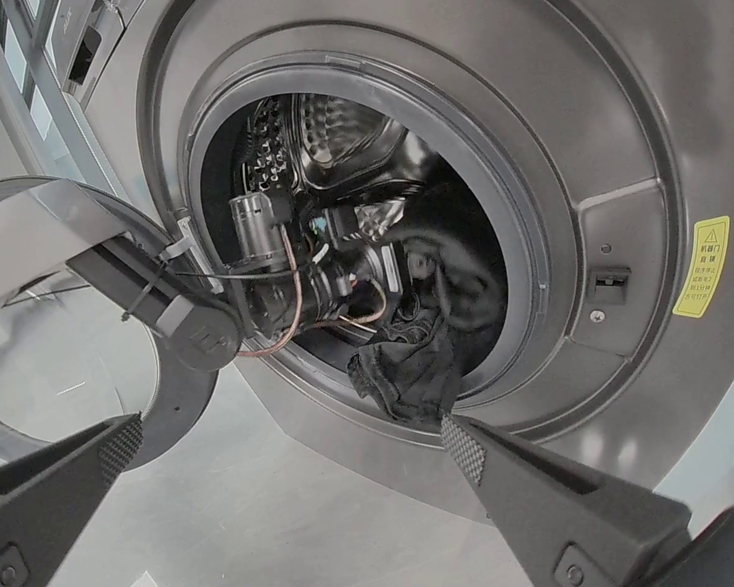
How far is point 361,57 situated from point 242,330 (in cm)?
19.9

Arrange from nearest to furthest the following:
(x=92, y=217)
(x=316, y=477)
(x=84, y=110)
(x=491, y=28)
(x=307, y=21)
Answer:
(x=491, y=28)
(x=307, y=21)
(x=92, y=217)
(x=84, y=110)
(x=316, y=477)

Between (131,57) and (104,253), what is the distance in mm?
174

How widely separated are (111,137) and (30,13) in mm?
2483

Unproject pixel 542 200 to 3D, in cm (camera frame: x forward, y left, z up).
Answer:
(14.7, -8.6, 4.2)

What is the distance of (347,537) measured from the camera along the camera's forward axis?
47.7cm

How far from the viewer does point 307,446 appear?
0.640 metres

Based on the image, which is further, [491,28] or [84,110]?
[84,110]

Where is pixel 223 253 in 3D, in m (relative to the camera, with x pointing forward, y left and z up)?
(0.319, 0.152, 0.041)

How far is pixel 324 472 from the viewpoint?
590 millimetres

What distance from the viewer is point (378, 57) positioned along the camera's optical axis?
5.21 inches

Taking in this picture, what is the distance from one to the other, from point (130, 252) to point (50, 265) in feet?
0.181

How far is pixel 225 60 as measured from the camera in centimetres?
16.2

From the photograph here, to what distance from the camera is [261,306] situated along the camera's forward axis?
0.236 metres

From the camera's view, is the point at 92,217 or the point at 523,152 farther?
the point at 92,217

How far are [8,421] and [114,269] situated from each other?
0.368 m

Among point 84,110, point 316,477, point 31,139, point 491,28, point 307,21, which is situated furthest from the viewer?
point 31,139

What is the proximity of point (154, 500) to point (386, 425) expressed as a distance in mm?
622

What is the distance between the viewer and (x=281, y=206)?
0.228 metres

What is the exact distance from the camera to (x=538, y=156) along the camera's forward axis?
0.444 ft

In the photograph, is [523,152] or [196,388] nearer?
[523,152]

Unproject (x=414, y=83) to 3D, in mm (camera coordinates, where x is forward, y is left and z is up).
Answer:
(134, -26, 95)

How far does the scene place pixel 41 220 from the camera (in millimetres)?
130
